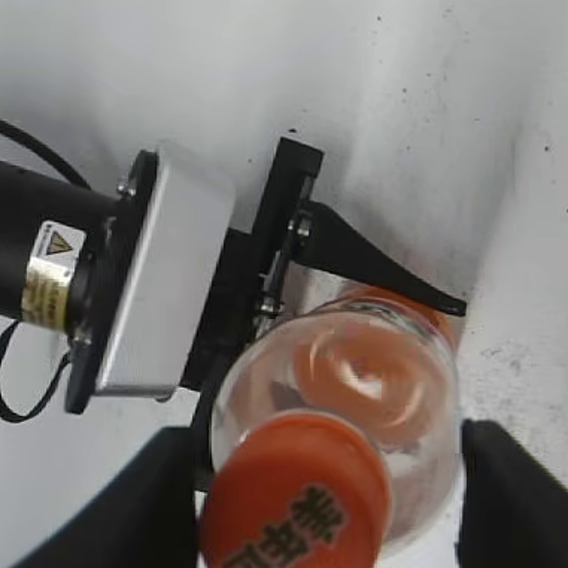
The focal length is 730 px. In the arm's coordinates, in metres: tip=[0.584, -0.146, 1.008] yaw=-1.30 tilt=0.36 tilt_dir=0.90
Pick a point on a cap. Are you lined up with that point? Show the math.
Cap: pixel (295, 518)
Going straight down, the gripper lands at: (330, 483)
Offset right in the image ≈ -0.004 m
Offset up in the image ≈ -0.004 m
Image right, in the arm's axes = (cos(yaw), sin(yaw)) = (cos(-1.30), sin(-1.30)) = (0.267, -0.964)
Image up, in the arm's axes = (-sin(yaw), cos(yaw)) = (0.964, 0.267)
Move = offset right * image right + offset up * image up = -0.004 * (0.267, -0.964) + (-0.004) * (0.964, 0.267) = (-0.005, 0.003) m
Target = tip + move = (0.584, -0.146) + (-0.005, 0.003) = (0.579, -0.143) m
Length of the move = sqrt((-0.005)^2 + 0.003^2) = 0.006 m
Lined up (within 0.02 m)? 0.006 < 0.02, so yes
